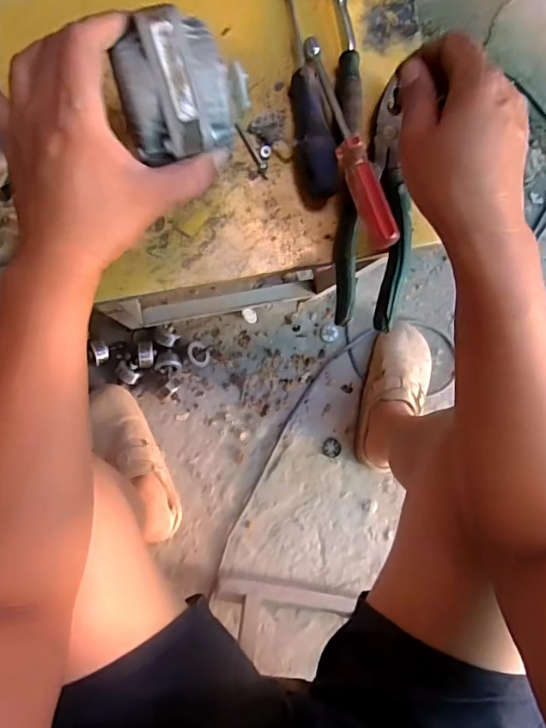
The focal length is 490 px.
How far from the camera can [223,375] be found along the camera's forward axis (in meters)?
0.80

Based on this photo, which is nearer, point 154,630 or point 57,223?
point 57,223

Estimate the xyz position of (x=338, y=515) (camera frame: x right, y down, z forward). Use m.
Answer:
(0.109, 0.252, 0.818)

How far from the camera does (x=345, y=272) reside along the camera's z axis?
15.29 inches

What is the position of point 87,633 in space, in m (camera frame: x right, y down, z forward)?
(-0.130, 0.190, 0.346)

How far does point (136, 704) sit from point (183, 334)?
53.6 centimetres

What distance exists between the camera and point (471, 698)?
0.37m

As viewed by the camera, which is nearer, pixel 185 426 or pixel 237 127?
pixel 237 127

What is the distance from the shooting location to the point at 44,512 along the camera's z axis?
27.0 centimetres

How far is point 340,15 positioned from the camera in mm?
389

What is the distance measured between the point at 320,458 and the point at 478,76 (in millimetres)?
639

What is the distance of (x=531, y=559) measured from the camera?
0.28m

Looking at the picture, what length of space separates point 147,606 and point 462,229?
35.5cm

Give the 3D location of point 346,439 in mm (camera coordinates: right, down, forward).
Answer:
(126, 130, 842)

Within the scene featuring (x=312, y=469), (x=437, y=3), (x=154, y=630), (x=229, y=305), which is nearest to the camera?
(x=154, y=630)

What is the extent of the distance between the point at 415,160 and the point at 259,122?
0.502 feet

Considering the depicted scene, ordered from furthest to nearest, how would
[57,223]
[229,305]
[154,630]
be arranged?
[229,305] → [154,630] → [57,223]

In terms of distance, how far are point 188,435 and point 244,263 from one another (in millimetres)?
464

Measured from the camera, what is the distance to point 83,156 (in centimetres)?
26.6

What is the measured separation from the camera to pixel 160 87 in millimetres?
277

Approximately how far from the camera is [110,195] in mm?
278

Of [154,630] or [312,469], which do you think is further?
[312,469]

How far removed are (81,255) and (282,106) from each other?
0.711 ft
